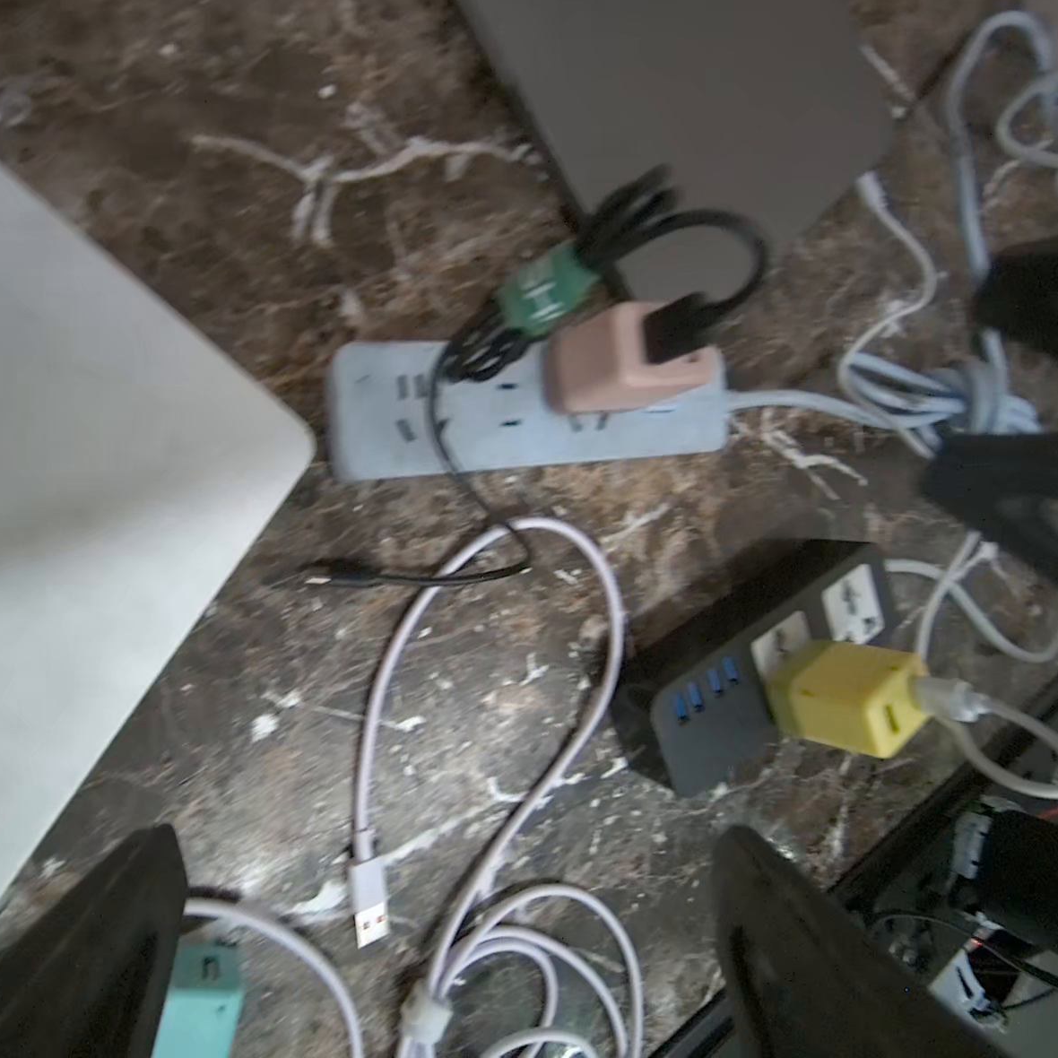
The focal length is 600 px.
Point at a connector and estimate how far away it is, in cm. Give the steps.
Location: (367, 880)
Edges: (364, 861), (372, 943)
Span in pixels = sqrt((372 - 364)^2 + (943 - 861)^2) = 82 px
Real span: about 3.0 cm
Distance from the camera = focal length * real span / span in pixels = 600 * 3.0 / 82 = 22.0 cm
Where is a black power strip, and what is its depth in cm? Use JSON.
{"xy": [695, 724], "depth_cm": 25.5}
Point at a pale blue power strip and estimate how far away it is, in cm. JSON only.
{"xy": [504, 428], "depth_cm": 22.6}
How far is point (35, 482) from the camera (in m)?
0.180
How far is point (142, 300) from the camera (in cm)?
19.2
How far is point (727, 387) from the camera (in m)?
0.304
